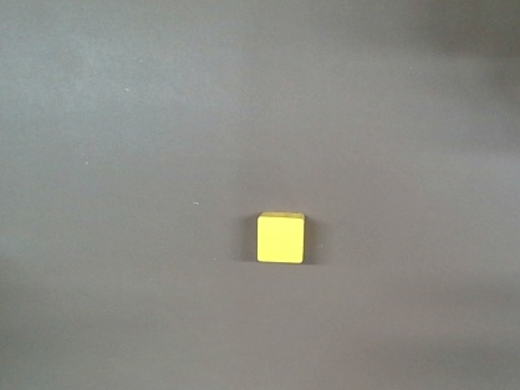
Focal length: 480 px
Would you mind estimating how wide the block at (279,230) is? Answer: 5.0 centimetres
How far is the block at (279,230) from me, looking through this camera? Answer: 52.0 centimetres
